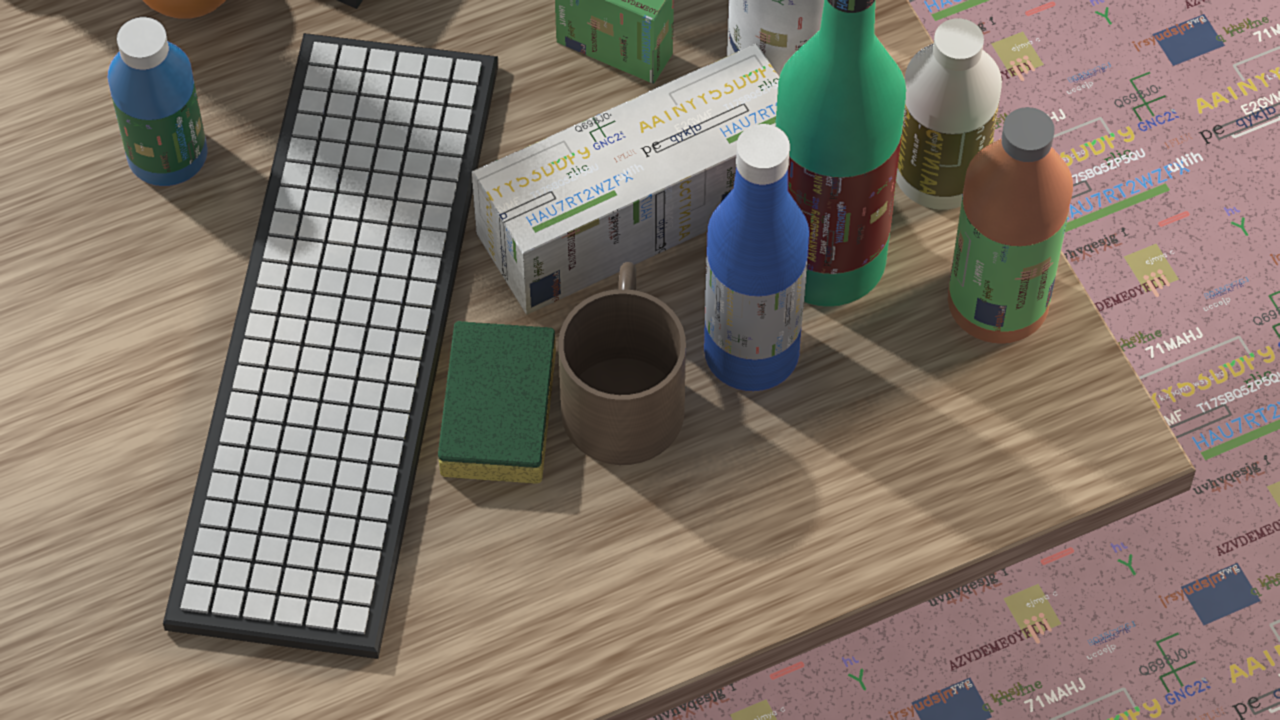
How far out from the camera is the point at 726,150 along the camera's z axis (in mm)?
2101

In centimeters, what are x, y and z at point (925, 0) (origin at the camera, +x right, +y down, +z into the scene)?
(27.1, -34.2, 320.4)

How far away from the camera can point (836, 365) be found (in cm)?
211.0

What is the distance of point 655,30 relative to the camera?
7.103ft

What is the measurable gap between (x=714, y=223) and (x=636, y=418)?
13.0cm

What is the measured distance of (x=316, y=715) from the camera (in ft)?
6.533

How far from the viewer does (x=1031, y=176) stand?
198.0 centimetres

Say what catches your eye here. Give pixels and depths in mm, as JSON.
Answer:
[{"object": "keyboard", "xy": [334, 349], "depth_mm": 2099}, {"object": "bottle", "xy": [1010, 231], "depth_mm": 2004}]

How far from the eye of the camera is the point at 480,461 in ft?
6.715

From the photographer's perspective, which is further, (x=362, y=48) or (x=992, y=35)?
(x=992, y=35)

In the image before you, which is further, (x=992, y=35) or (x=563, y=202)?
(x=992, y=35)

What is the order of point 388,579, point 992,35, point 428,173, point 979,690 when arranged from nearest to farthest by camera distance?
point 388,579, point 428,173, point 979,690, point 992,35

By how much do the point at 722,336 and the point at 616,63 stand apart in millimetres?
250

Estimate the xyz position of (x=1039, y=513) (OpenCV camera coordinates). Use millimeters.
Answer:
(244, 94, 2058)

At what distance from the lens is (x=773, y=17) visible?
2.113m

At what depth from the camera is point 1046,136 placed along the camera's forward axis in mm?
1962

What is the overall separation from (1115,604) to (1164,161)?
45.9 centimetres

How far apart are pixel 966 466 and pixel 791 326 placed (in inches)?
5.53
